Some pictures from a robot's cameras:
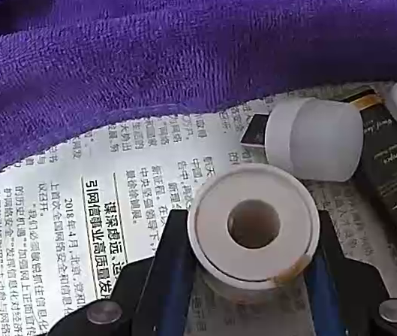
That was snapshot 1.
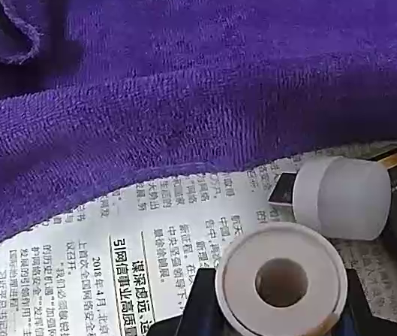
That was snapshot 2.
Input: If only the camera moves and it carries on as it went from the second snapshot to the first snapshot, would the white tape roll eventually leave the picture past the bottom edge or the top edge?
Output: The top edge
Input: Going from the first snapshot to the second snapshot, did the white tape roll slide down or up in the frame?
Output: Down
